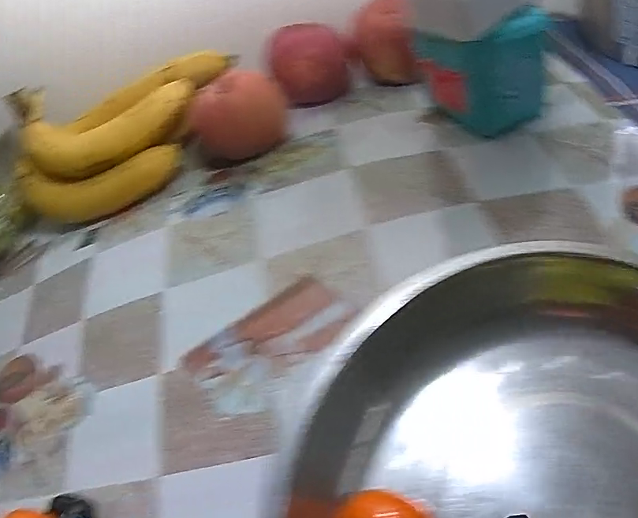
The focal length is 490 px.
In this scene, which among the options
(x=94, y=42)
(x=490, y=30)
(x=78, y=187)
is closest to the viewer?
(x=490, y=30)

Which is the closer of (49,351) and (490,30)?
(490,30)

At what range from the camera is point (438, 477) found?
0.588ft

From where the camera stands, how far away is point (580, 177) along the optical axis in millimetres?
271

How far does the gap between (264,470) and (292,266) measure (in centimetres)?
11.8

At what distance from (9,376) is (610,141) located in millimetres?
456

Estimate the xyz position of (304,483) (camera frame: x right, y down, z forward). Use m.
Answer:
(-0.005, 0.084, 0.168)

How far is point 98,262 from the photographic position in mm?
335

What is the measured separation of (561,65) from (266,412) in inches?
14.78

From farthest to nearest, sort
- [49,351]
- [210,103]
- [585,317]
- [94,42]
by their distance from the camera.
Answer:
[94,42] > [210,103] > [49,351] > [585,317]

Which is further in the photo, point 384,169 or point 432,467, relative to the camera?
point 384,169

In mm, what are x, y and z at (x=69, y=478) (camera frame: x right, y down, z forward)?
(-142, 116, 224)

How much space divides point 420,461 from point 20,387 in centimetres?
26.8

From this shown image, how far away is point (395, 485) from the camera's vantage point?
0.595ft

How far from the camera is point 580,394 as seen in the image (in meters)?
0.186

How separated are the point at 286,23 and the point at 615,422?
0.403 metres

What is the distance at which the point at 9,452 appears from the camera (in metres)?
0.248

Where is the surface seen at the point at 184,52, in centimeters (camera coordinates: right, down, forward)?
(-12.0, -20.3, 41.9)

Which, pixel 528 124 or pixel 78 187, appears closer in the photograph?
pixel 528 124

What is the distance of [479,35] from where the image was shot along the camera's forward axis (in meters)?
0.248

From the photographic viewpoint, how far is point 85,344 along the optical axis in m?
0.286

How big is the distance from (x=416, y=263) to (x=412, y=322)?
0.056m

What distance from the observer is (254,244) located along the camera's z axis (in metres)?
0.298
